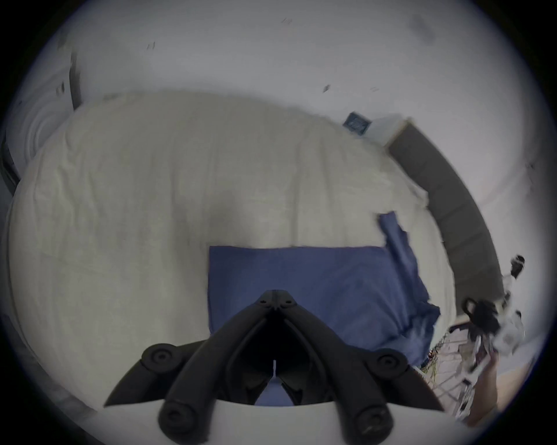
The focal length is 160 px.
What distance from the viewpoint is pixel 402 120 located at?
79.0 centimetres

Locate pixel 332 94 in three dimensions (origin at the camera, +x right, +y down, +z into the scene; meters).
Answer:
(0.304, -0.726, 0.712)

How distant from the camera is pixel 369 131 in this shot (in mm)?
917

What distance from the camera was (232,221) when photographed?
27.4cm

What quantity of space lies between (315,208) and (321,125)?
0.554 m

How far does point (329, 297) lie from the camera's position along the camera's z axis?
27.1 cm

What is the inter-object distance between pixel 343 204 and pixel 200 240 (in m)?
0.348

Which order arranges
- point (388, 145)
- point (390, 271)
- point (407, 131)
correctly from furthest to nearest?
1. point (388, 145)
2. point (407, 131)
3. point (390, 271)

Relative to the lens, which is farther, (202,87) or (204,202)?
(202,87)

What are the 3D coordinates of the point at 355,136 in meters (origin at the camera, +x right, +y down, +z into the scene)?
(0.440, -0.501, 0.799)

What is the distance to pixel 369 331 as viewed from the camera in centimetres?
26.5

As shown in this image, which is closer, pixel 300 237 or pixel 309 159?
pixel 300 237

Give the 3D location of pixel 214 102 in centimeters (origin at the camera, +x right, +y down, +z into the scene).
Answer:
(-23.9, -45.0, 47.4)

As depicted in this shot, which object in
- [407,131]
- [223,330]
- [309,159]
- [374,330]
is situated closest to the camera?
[223,330]

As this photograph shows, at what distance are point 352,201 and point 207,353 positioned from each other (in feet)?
1.540

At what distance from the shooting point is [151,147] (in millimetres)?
280

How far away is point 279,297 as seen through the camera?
96 millimetres

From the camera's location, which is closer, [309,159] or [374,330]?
[374,330]

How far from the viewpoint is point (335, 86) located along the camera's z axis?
0.663 meters

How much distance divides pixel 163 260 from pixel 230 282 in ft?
0.354

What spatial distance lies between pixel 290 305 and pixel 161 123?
0.527m

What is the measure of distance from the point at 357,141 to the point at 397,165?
35.4 cm

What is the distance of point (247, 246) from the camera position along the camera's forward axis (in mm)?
263
